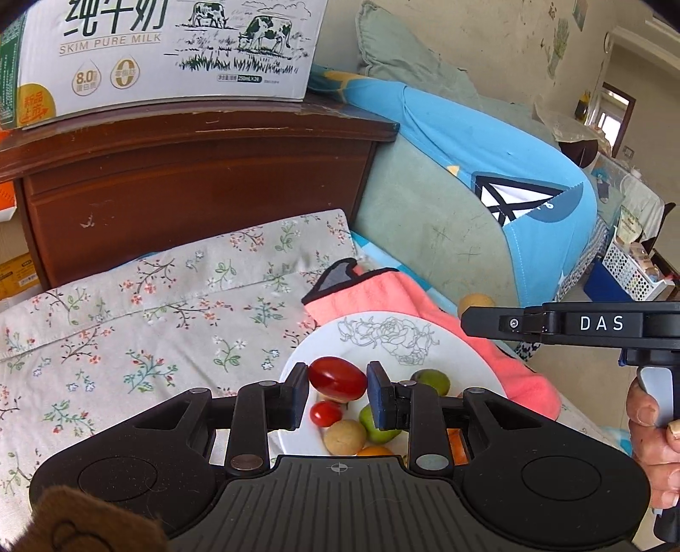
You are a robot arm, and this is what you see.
Operator: how far away is the smaller red tomato at (325,413) from the camera in this shot
Robot: 212 mm.
Operator: Distance, the red cherry tomato at (337,379) to point (185,312)?
Robot: 207 mm.
Operator: How far apart are the pink towel at (378,293) and the tan round fruit at (344,435) in real space, point to point?
Robot: 166 mm.
Operator: Where along the depth axis is the pink towel at (378,293), counting from the camera?
Robot: 329 mm.
Operator: How far is point (296,173) to the white plate at (374,336)?
Robot: 220 mm.
